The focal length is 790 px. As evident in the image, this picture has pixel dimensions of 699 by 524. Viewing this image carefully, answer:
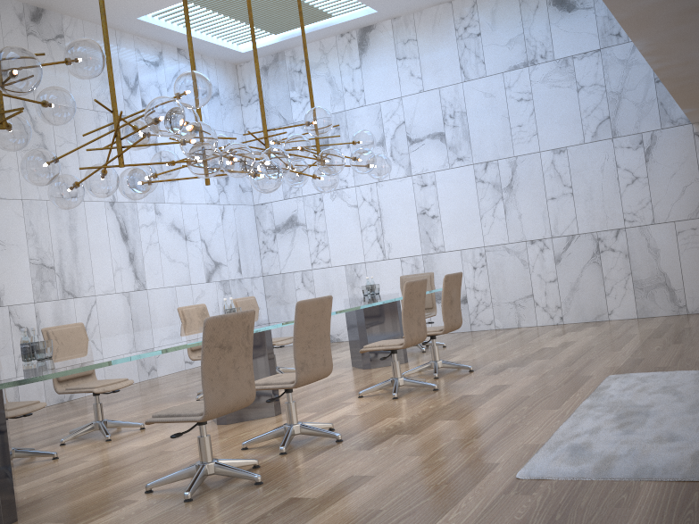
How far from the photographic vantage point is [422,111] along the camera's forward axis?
40.4 feet

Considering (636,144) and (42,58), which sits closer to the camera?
(42,58)

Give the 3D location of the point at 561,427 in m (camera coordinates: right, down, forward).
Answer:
(1.32, 1.03, 5.01)

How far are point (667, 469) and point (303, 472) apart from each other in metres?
1.99

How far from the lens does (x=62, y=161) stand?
9.99 meters

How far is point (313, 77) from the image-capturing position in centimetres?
1313

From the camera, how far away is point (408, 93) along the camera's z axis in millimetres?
12393

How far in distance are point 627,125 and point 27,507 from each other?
916 centimetres

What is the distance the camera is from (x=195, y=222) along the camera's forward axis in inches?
484

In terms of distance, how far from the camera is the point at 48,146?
32.2 feet

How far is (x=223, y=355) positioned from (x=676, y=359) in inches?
178

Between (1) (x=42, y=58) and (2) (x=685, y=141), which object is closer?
(1) (x=42, y=58)

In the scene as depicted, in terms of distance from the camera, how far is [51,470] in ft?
18.4

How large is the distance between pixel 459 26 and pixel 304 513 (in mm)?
9588

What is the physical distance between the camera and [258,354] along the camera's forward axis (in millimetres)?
6718

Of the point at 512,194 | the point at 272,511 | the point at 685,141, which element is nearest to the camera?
the point at 272,511

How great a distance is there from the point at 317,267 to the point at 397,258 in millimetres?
1466

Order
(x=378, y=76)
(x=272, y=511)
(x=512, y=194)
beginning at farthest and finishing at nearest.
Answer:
1. (x=378, y=76)
2. (x=512, y=194)
3. (x=272, y=511)

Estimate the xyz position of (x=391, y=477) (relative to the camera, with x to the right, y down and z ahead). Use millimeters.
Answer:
(228, 1177, 4358)

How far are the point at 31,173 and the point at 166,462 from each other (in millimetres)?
2314

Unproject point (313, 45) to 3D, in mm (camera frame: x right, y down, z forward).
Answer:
(-595, -3604, 13102)

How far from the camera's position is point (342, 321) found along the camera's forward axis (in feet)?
43.0

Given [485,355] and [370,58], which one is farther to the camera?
[370,58]
